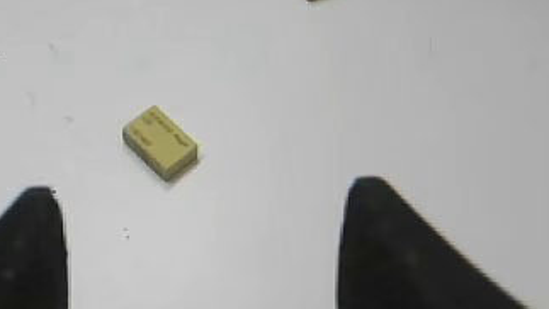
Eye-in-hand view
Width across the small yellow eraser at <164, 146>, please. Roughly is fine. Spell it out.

twenty-two millimetres

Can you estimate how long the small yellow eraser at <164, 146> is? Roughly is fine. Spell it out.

thirty-four millimetres

